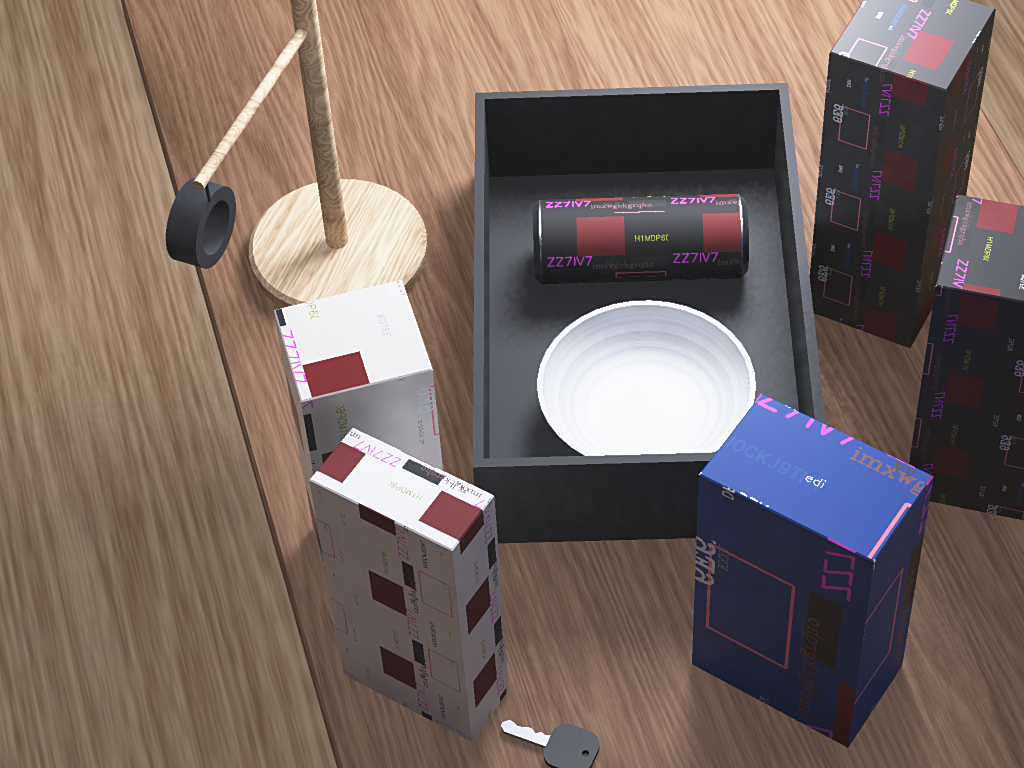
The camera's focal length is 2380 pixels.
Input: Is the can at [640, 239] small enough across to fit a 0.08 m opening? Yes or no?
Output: Yes
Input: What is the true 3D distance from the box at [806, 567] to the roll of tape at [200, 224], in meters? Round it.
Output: 0.4 m
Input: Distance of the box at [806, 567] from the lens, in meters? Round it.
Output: 1.2 m
